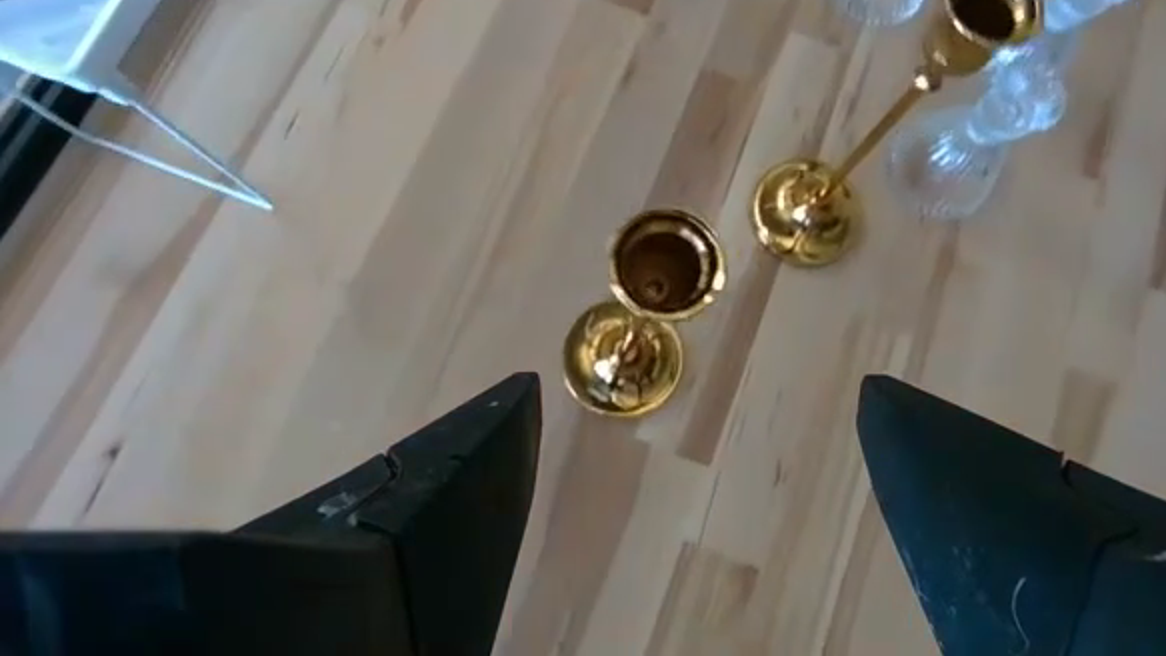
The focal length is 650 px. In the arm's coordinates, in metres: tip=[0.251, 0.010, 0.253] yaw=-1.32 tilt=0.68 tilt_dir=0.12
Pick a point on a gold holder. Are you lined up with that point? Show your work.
Gold holder: pixel (807, 205)
Where the gripper would land if lowered straight down: (613, 489)
Offset right in the image ≈ 0.109 m
Offset up in the image ≈ 0.160 m
Image right, in the arm's axes = (cos(yaw), sin(yaw)) = (cos(-1.32), sin(-1.32)) = (0.248, -0.969)
Image up, in the arm's axes = (-sin(yaw), cos(yaw)) = (0.969, 0.248)
Move = offset right · image right + offset up · image up = 0.109 · (0.248, -0.969) + 0.160 · (0.969, 0.248) = (0.182, -0.066) m
Target = tip + move = (0.251, 0.010) + (0.182, -0.066) = (0.433, -0.056) m
Length of the move = √(0.182² + (-0.066)²) = 0.194 m
Lined up (within 0.02 m)? 0.194 ≥ 0.02, so no
